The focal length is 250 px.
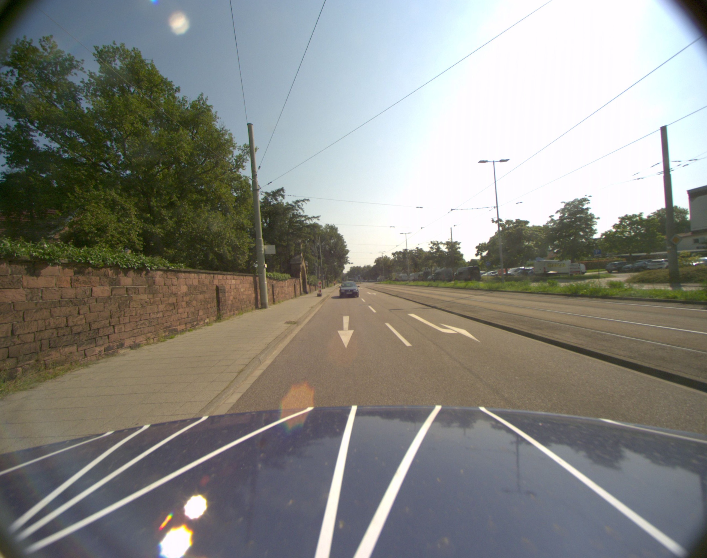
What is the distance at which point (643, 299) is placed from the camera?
31.1ft

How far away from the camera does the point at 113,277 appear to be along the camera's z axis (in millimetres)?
5433

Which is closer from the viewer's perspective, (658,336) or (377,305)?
(658,336)

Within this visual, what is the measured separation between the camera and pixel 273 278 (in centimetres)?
1681

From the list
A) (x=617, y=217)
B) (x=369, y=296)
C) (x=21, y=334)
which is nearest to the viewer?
(x=21, y=334)

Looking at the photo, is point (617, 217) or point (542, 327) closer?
point (542, 327)

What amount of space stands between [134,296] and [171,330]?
153 centimetres

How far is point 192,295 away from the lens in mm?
8206

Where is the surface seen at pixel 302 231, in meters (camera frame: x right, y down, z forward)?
(-6.30, -6.00, 29.60)

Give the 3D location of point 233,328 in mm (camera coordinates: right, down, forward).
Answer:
(-4216, 1649, 8650)

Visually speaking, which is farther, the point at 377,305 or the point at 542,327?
the point at 377,305

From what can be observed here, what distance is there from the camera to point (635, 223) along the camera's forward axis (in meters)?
39.2

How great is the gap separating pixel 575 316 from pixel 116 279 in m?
13.0

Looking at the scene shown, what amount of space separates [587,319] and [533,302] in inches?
177

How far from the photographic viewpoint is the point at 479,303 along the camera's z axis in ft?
43.1

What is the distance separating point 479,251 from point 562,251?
31.6ft

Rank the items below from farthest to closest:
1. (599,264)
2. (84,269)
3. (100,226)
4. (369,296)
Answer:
(599,264) → (369,296) → (100,226) → (84,269)

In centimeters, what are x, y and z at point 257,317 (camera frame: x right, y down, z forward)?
(-450, 162, 1141)

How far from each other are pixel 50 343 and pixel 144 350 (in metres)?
2.02

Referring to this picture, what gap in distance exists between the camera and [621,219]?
41403 millimetres

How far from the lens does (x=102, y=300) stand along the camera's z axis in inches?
203

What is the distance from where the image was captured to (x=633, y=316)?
297 inches

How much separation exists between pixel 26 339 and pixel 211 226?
15969mm
